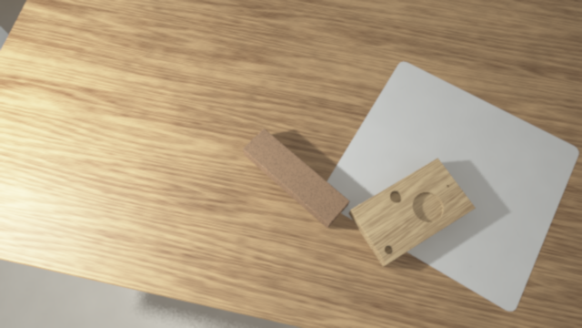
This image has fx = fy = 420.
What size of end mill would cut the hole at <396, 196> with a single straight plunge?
19 millimetres

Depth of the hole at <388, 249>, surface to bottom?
12 millimetres

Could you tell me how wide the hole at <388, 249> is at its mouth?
13 millimetres

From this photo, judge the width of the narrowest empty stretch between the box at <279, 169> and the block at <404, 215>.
9 millimetres

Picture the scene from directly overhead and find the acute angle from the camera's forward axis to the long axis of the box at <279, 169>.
48°

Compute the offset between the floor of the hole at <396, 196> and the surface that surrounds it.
12 millimetres

